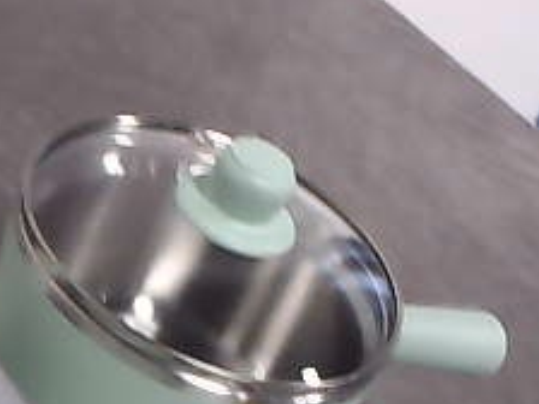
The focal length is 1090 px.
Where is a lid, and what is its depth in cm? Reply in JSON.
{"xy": [179, 239], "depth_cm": 39.9}
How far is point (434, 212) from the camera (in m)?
0.840
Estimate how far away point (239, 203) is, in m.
0.397
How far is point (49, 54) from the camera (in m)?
0.778
